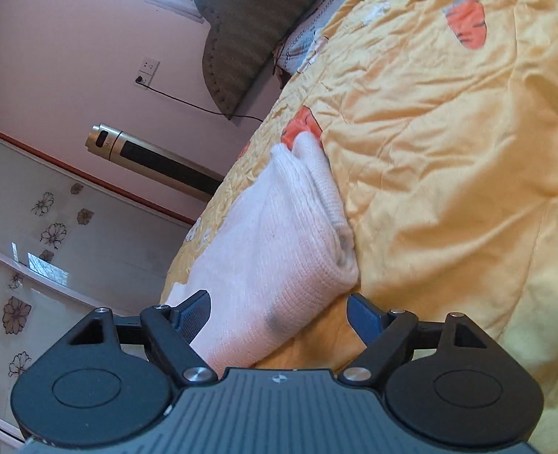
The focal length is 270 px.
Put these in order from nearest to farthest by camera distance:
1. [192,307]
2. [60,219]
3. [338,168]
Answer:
1. [192,307]
2. [338,168]
3. [60,219]

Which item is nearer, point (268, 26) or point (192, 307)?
point (192, 307)

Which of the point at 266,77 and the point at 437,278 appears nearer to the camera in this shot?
the point at 437,278

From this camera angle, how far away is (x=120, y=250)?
49.26 inches

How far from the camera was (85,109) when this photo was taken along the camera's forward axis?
45.39 inches

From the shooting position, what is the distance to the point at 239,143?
1412 mm

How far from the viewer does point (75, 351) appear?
51 mm

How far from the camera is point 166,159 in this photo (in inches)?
38.00

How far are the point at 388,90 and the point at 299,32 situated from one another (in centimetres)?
87.6

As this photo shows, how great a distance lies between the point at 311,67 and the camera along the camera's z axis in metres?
0.476

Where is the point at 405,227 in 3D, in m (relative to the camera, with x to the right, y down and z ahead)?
(0.070, 0.000, 0.138)

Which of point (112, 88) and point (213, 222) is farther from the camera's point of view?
point (112, 88)

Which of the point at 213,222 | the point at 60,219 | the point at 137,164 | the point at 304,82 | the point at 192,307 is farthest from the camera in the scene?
the point at 60,219

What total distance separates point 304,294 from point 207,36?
1.324m

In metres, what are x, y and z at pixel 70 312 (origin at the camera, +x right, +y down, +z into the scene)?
(-0.902, 0.365, 0.873)

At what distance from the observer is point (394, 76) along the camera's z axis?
0.218 metres

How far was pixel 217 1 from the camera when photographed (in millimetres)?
909

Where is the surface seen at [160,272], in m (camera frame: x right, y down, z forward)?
(-0.623, 0.239, 1.322)

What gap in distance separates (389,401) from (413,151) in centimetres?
16.4

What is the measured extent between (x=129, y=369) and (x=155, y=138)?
153.3 cm

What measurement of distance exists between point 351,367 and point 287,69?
0.974m

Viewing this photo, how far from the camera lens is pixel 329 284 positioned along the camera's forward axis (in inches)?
6.45

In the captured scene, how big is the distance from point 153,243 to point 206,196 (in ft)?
1.928
